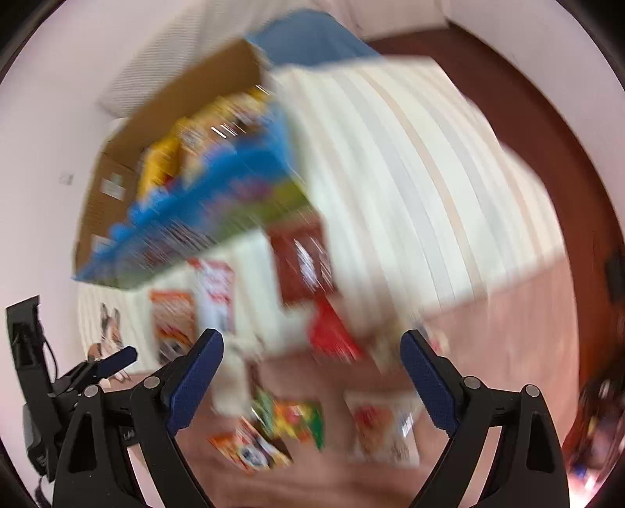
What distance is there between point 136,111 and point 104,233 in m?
0.203

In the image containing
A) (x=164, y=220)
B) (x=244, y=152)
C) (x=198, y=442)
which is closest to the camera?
(x=244, y=152)

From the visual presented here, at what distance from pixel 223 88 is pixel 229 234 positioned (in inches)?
9.31

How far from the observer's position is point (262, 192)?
18.3 centimetres

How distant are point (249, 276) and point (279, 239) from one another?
0.054 m

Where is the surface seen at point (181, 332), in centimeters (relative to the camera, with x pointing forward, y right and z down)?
(28.8, -17.4, 9.5)

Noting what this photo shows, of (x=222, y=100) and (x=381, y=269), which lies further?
(x=222, y=100)

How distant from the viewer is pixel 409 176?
0.225 metres

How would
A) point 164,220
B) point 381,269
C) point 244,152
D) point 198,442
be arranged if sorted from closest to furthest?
point 244,152 < point 164,220 < point 381,269 < point 198,442

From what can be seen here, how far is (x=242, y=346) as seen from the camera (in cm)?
26.3

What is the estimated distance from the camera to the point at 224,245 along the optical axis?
0.859 ft

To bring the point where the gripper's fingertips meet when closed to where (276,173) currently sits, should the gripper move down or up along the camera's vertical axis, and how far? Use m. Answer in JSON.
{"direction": "up", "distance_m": 0.101}

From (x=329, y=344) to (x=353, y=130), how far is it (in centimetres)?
24.0

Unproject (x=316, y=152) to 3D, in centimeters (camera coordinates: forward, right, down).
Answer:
(26.1, 0.9, -12.9)

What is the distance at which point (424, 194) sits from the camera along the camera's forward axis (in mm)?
219

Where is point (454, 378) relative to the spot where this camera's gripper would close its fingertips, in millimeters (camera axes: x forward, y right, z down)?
(-63, 50, 4)

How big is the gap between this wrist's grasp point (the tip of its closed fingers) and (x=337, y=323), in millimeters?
111

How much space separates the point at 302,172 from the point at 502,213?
0.756 feet

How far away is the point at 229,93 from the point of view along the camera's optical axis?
0.283 meters

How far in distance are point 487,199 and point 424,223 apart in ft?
0.266

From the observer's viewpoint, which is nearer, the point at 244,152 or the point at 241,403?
the point at 244,152

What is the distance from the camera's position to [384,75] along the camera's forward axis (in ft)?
0.867

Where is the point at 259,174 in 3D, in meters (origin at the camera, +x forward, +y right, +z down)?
(0.161, -0.035, -0.063)

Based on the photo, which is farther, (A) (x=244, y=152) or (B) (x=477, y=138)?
(B) (x=477, y=138)

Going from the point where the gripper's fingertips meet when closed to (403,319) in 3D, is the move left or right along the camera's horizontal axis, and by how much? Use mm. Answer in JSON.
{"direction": "right", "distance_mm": 91}

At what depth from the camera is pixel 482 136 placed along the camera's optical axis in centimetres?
20.7

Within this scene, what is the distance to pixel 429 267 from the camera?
21.4cm
